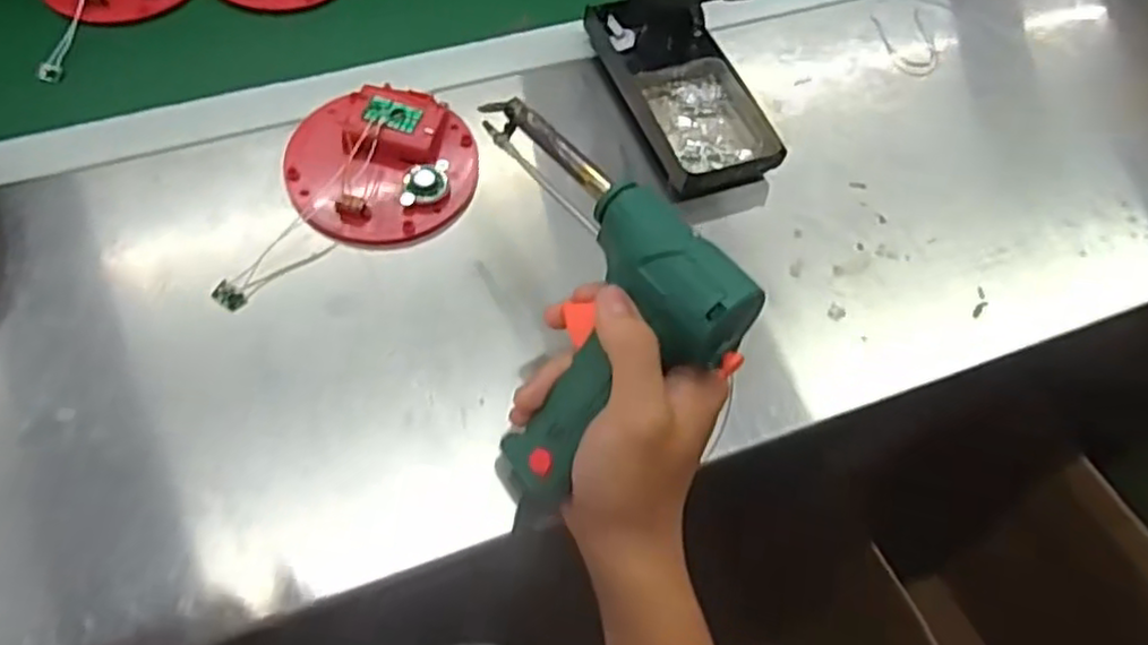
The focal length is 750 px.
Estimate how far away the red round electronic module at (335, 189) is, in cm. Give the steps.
Endpoints: (214, 288), (476, 189)
Real span ≈ 17.2 cm
Span in pixels = √((476 - 214)² + (288 - 189)²) = 280 px
Depth = focal length · real span / span in pixels = 750 · 17.2 / 280 = 46.1 cm
